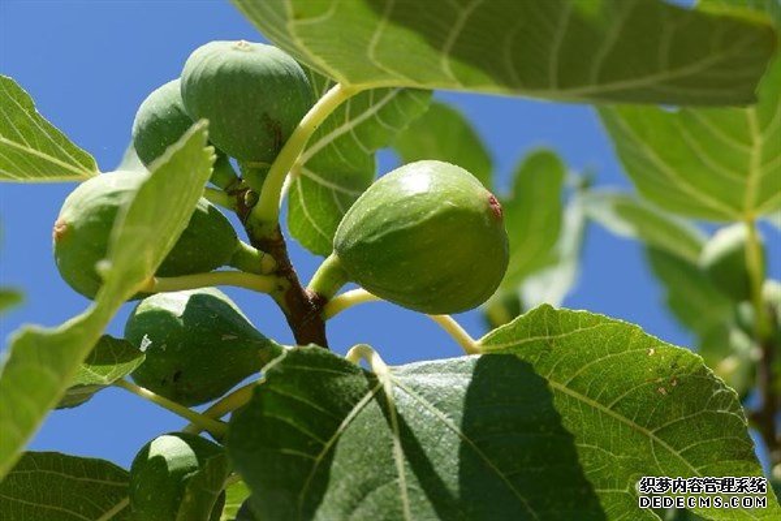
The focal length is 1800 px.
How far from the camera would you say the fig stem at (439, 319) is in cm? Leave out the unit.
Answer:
51.9
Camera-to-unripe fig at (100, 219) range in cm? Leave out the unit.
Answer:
45.7
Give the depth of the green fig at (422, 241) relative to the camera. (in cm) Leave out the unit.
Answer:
46.0
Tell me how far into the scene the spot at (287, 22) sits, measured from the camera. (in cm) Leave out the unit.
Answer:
43.7
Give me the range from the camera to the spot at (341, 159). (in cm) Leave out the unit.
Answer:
58.2
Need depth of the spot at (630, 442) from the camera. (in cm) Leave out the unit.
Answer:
49.6
